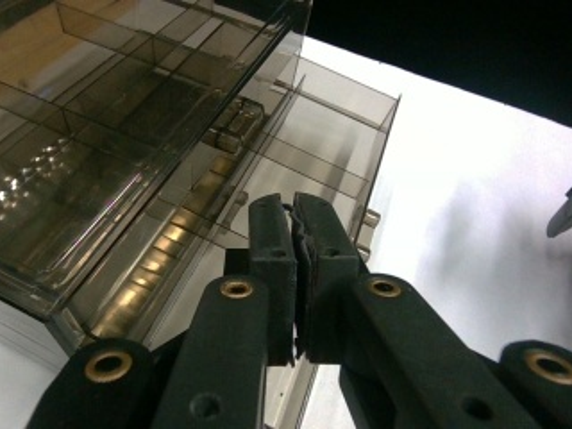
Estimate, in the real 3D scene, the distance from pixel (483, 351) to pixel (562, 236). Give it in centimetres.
I'd say 12.6 cm.
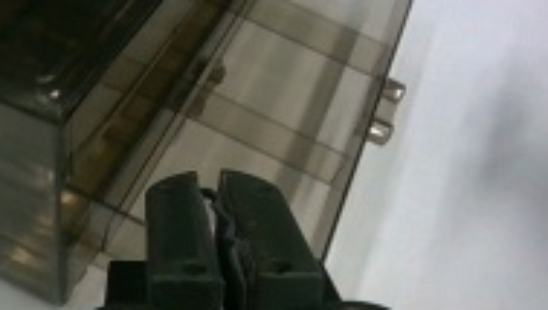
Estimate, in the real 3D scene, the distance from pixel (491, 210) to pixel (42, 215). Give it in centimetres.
I'd say 21.2 cm.
